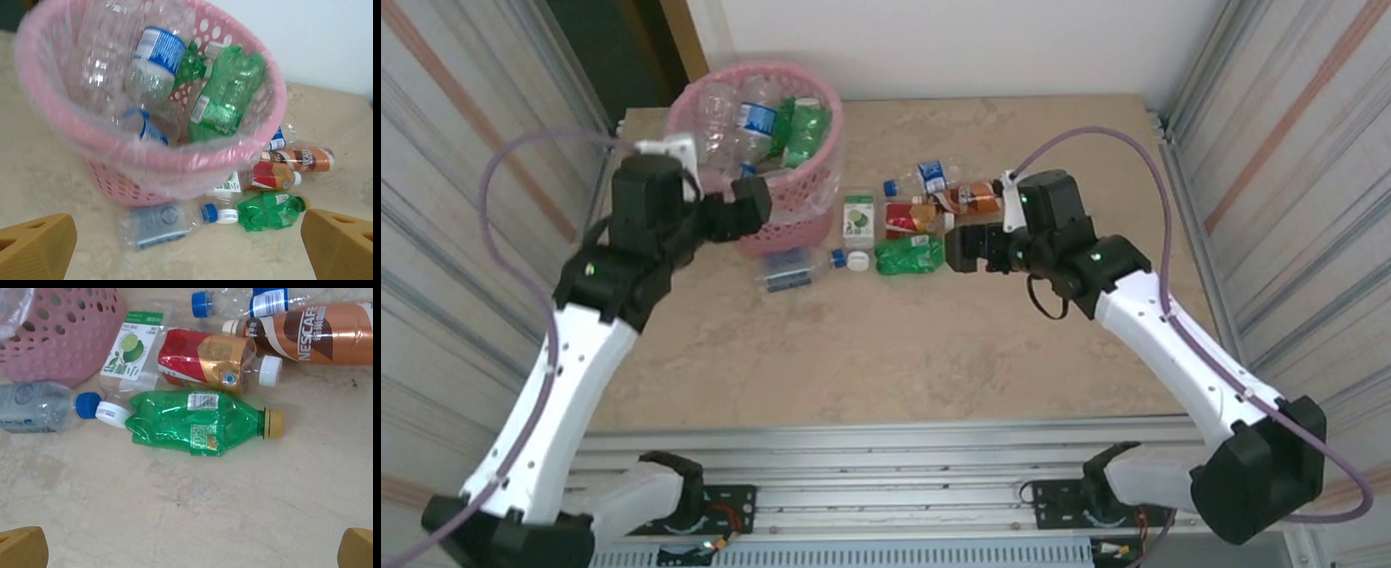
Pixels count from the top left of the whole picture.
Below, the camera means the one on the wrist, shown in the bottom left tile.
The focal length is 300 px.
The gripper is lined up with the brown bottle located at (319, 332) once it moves 115 mm to the right and 36 mm up.
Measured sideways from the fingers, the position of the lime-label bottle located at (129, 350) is 77 mm to the left.
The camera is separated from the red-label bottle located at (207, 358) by 293 mm.
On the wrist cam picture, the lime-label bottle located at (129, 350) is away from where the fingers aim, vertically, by 5 mm up.
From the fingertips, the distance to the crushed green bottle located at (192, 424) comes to 212 mm.
